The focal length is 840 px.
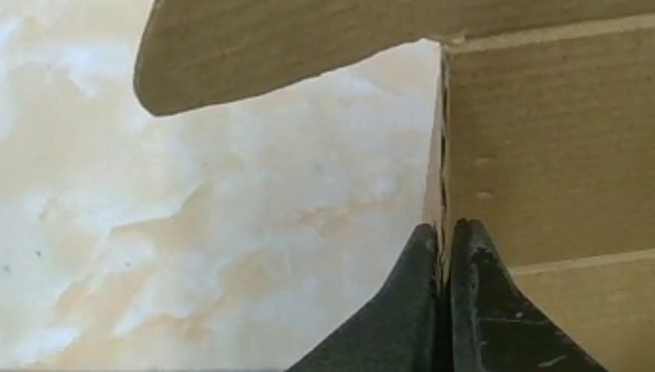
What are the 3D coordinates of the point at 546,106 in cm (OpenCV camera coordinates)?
(3.7, -1.3, 13.5)

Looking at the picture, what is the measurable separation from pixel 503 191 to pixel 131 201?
12.1cm

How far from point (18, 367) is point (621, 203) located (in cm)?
15.5

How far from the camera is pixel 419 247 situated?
12.6cm

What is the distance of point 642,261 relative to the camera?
186 mm

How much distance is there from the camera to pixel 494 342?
90 mm

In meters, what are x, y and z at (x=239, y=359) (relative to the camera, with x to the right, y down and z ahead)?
(-0.022, 0.045, 0.227)

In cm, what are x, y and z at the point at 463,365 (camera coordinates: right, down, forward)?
(1.4, 1.8, 8.5)

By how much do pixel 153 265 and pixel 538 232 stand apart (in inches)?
4.35

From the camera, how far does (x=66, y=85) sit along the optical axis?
0.25 meters

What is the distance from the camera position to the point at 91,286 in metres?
0.23

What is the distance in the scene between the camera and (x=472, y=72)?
0.407 ft

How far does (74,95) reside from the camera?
9.86 inches

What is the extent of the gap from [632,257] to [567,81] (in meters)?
0.07

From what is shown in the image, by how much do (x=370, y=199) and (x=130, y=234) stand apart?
66 mm

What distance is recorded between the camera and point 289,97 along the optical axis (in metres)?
0.25

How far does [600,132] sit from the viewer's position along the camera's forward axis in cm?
14.3

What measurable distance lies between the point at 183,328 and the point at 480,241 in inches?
4.75
